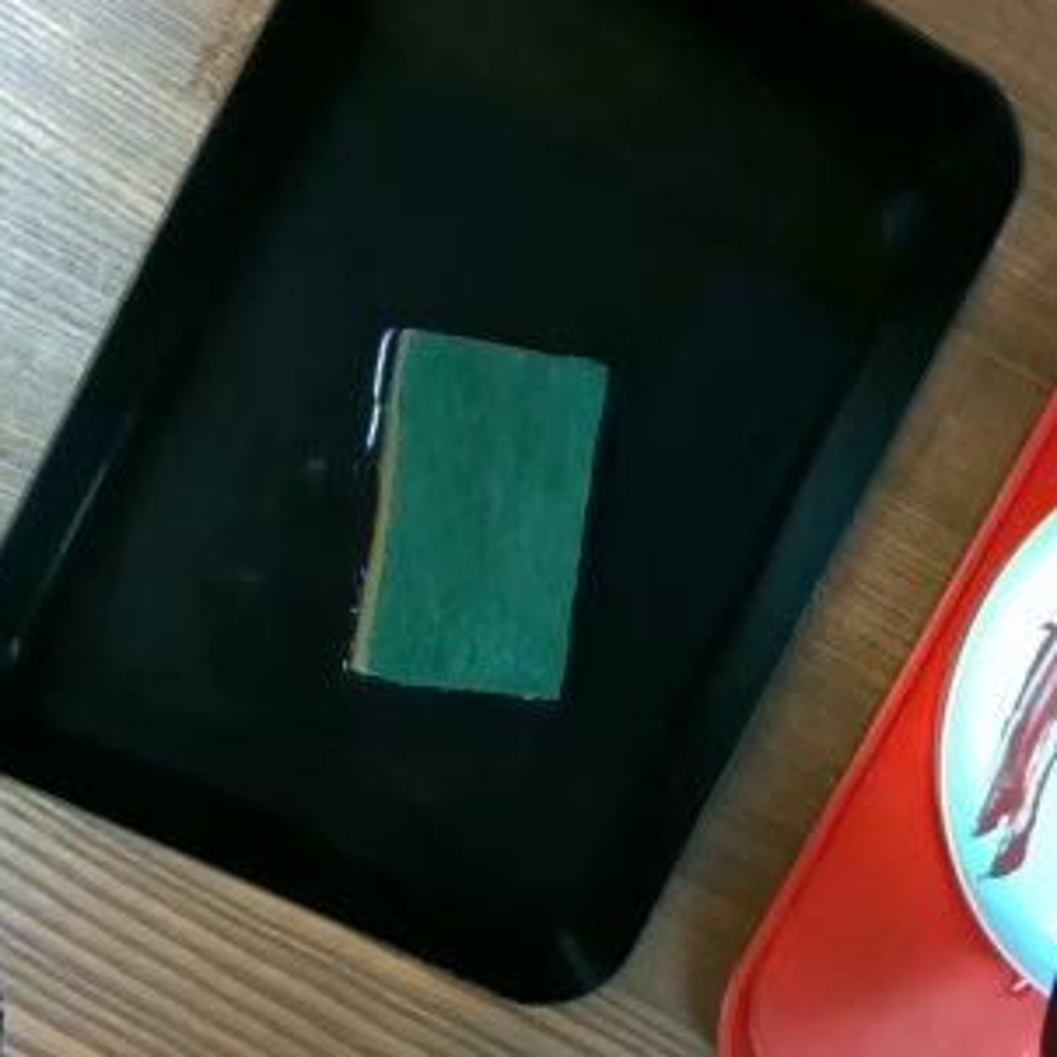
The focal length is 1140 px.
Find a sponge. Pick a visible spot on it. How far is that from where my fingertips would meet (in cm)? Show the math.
Where the fingertips would meet: pixel (508, 1002), depth ≈ 9.5 cm
Sponge: pixel (491, 407), depth ≈ 28.7 cm
Forward = object depth - fingertip depth = 28.7 - 9.5 = 19.2 cm
Right of the fingertips ≈ -0.6 cm
Down from the fingertips ≈ -8.2 cm
Straight-line distance = √(forward² + right² + down²) = √(19.2² + (-0.6)² + (-8.2)²) = 20.9 cm
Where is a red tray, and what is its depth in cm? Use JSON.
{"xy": [880, 1016], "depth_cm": 35.1}
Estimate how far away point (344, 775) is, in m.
0.32
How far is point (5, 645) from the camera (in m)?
0.29
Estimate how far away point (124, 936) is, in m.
0.32
